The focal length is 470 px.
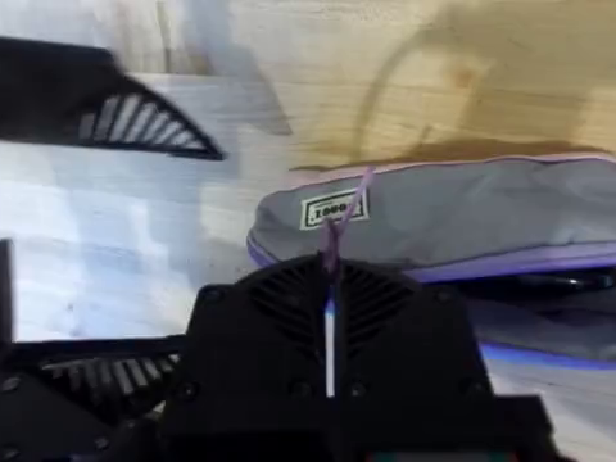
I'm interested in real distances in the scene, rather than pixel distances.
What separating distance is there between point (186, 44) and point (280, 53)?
68mm

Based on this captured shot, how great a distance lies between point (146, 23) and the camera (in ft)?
1.06

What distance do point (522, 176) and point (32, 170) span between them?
1.211ft

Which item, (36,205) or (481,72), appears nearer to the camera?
(481,72)

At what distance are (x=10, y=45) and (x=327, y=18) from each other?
0.17 meters

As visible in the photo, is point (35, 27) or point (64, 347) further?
point (35, 27)

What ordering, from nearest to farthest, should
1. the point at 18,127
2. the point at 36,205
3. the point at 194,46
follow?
the point at 18,127
the point at 194,46
the point at 36,205

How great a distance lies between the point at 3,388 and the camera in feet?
0.66

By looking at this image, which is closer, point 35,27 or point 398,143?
point 398,143

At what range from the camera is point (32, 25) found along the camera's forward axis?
351 millimetres

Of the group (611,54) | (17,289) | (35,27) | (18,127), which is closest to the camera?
(18,127)

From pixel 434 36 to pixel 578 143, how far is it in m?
0.10

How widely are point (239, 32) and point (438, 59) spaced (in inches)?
5.04

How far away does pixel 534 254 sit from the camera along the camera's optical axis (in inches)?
7.48

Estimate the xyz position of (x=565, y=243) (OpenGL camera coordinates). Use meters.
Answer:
(0.105, -0.005, -0.189)

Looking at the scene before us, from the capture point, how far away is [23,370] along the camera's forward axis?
207 mm

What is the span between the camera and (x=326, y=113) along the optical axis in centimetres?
30.1

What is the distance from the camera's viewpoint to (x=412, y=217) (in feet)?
0.75

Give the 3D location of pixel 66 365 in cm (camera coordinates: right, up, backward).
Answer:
(-11.1, -6.2, -22.0)

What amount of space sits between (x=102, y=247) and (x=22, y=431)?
20.2 centimetres

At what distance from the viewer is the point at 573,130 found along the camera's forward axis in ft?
0.85

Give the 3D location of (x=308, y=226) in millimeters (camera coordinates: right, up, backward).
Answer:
(0, 2, -251)

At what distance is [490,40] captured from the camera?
0.26 meters
